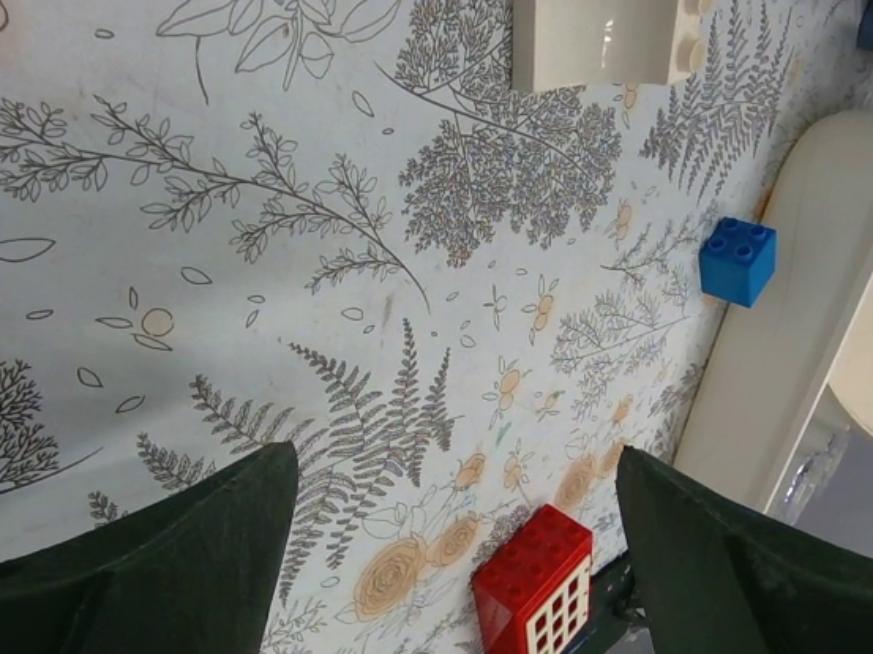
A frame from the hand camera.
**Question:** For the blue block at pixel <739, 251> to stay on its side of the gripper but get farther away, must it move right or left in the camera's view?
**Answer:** right

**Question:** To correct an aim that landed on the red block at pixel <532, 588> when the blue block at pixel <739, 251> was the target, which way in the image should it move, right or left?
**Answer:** right

